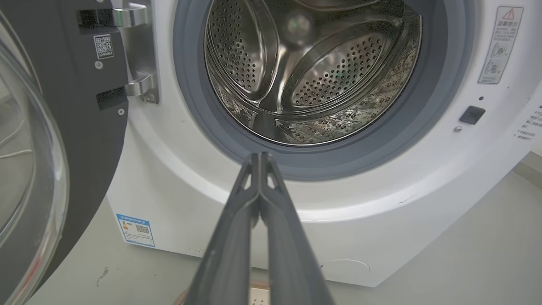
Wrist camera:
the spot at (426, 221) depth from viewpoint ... 38.6cm
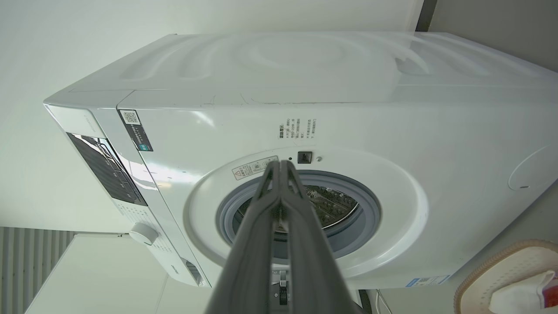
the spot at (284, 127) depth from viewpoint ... 27.7cm
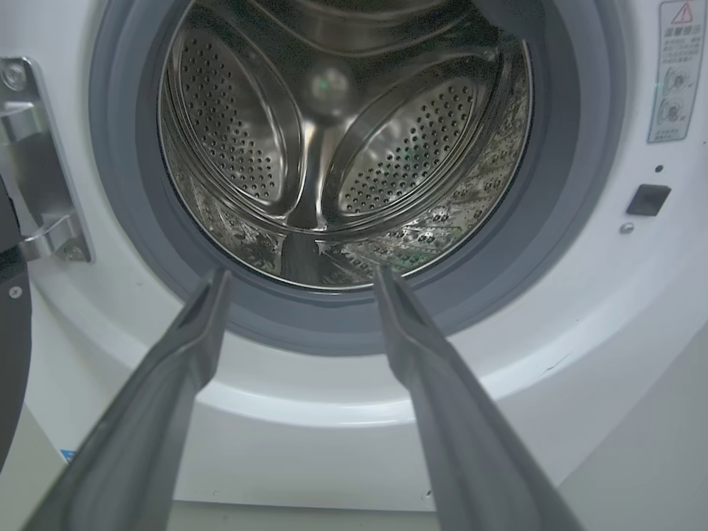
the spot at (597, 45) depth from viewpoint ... 20.7cm
